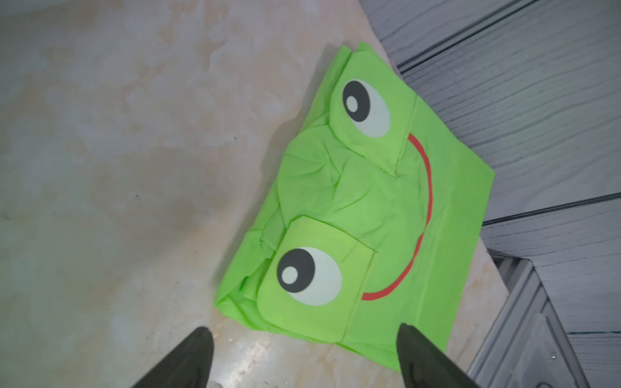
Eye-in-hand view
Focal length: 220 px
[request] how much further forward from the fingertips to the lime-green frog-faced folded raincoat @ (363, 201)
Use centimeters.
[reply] 10.3 centimeters
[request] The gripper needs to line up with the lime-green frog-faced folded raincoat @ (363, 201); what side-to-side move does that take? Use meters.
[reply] 0.046 meters right
